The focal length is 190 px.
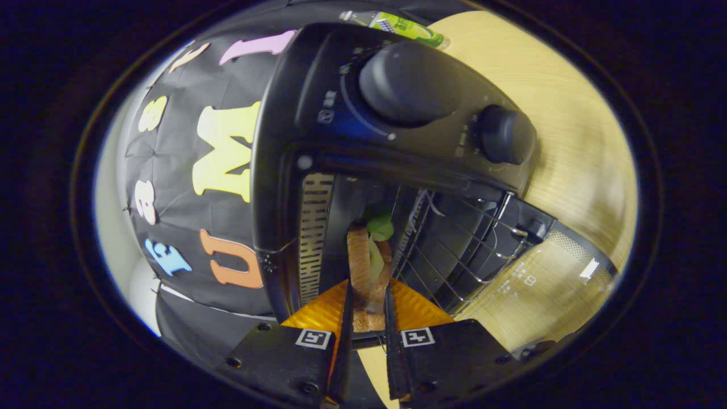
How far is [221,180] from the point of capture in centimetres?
45.8

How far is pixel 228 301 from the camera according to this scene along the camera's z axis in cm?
61.6

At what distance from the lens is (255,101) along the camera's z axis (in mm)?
383

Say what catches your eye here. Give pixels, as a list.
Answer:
- sandwich [366,267]

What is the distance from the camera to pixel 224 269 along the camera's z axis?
56.3 cm

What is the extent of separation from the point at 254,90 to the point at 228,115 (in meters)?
0.126

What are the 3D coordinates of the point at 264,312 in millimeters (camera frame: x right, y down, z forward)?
(-485, 535, 646)

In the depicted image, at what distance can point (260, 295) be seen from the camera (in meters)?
0.613

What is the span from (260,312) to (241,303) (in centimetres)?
10.4

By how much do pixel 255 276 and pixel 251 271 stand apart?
2.9 cm

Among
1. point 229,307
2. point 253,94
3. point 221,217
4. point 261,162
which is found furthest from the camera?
point 229,307

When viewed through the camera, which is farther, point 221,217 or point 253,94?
point 221,217

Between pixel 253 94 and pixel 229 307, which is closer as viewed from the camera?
pixel 253 94

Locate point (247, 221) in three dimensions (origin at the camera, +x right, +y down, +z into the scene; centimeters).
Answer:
(-38.9, 3.4, 50.9)

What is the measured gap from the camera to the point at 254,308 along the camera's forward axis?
636 mm

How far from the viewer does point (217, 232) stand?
51.3 centimetres

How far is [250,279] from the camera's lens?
58.4 centimetres

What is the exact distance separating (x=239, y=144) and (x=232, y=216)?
269 mm
